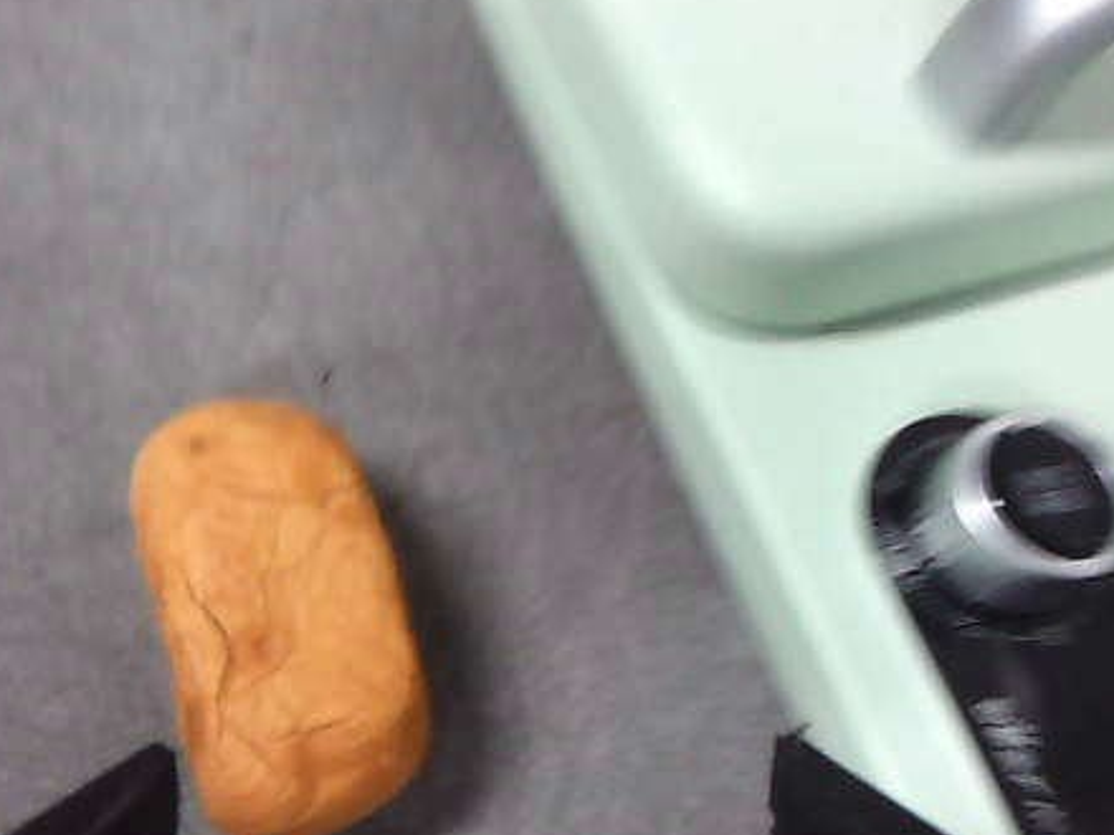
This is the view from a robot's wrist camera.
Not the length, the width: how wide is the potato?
Probably around 4.4 centimetres.
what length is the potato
8.7 centimetres, roughly.
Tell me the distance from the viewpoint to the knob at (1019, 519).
About 19.8 centimetres from the camera.
